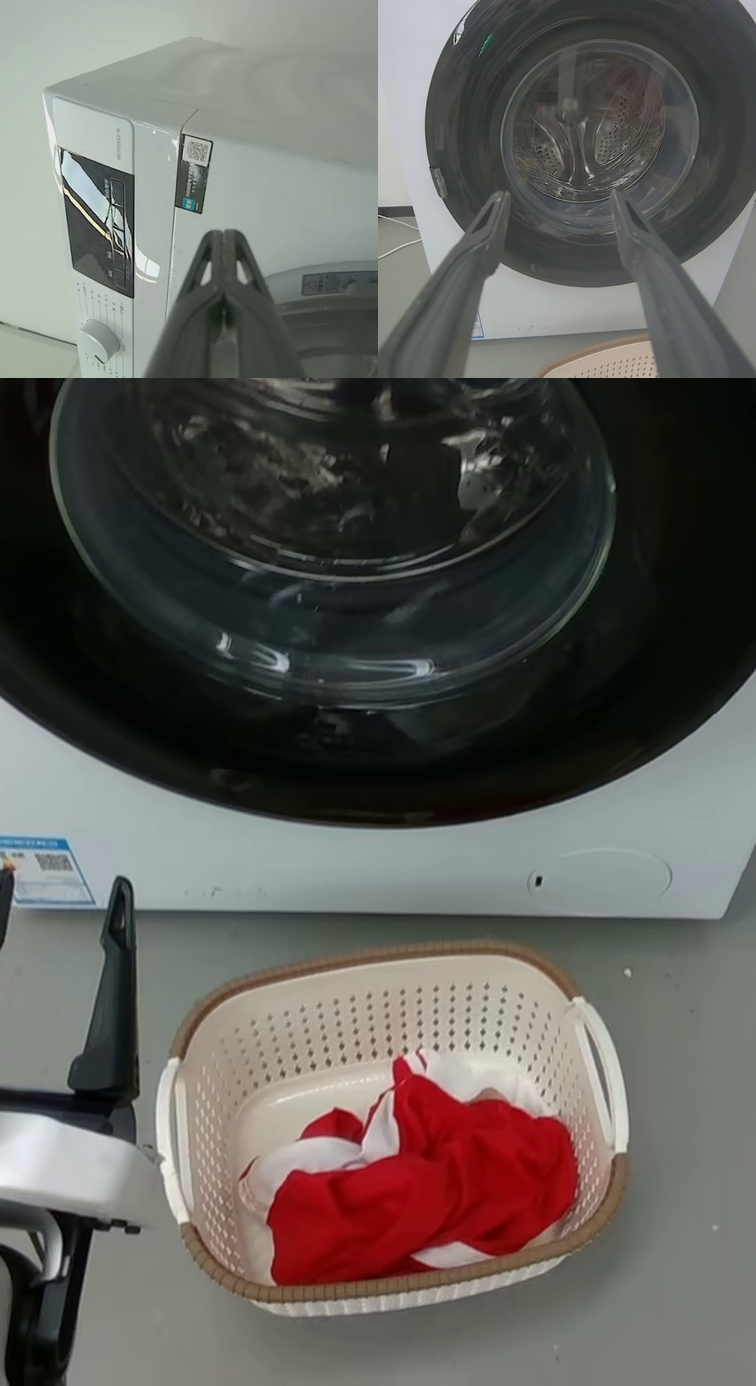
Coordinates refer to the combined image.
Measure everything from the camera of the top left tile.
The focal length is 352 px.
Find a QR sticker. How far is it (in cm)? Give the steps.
Location: (194, 175)
Opposite edges: (185, 209), (197, 137)
Span in the image = √((197 - 185)² + (209 - 137)²) = 73 px
True span ≈ 6.4 cm
Distance = focal length × true span / span in the image = 352 × 6.4 / 73 = 30.9 cm
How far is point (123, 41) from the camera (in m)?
0.87
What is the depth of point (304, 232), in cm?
29.4
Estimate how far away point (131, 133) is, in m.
0.30
